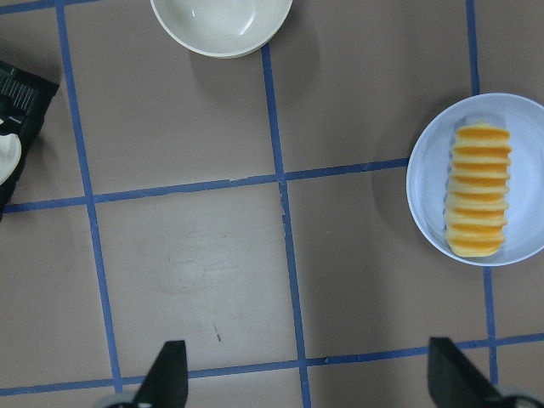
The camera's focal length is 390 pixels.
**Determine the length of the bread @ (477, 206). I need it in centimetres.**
About 14.9 centimetres

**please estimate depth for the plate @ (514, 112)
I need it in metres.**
About 0.459 metres

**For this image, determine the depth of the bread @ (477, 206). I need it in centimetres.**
About 43.6 centimetres

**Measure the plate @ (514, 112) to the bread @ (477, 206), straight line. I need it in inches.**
About 4.9 inches

